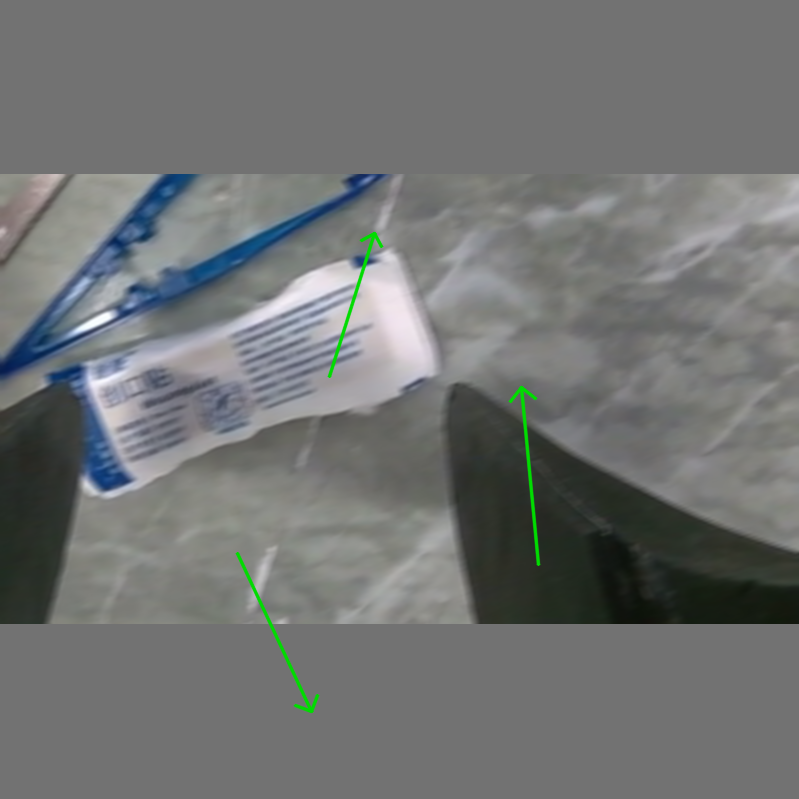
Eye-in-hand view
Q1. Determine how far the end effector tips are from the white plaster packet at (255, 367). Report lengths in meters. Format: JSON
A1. {"answer_m": 0.027}

